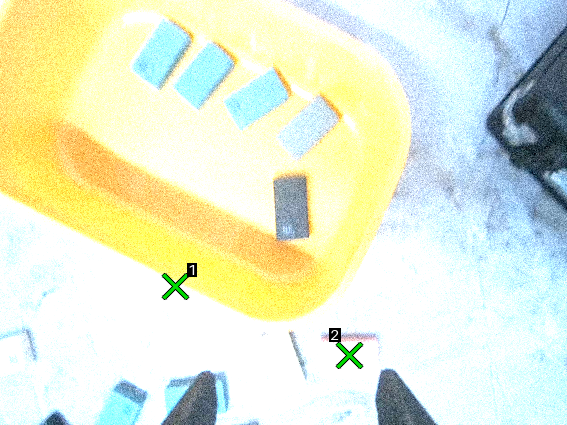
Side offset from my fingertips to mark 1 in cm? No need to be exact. About 7 cm left, I think.
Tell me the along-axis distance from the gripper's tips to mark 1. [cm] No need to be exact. Roughly 8 cm.
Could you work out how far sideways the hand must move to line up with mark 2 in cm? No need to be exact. Estimate: 4 cm right.
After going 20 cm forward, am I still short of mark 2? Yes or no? No.
